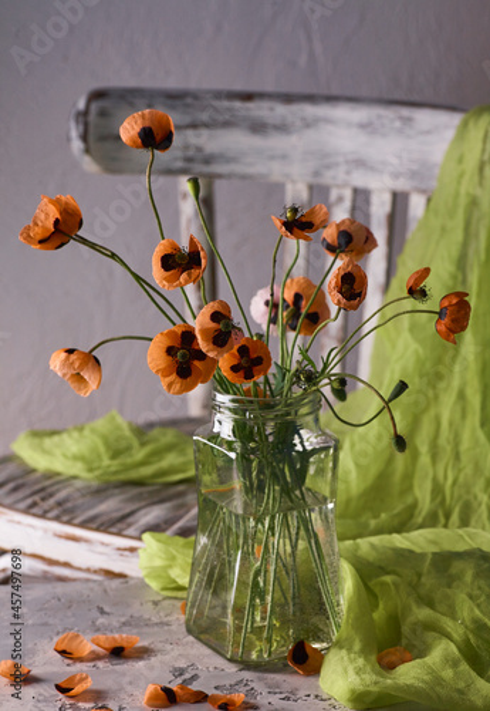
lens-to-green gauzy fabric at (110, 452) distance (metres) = 1.30
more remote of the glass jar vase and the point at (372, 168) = point at (372, 168)
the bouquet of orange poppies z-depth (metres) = 0.78
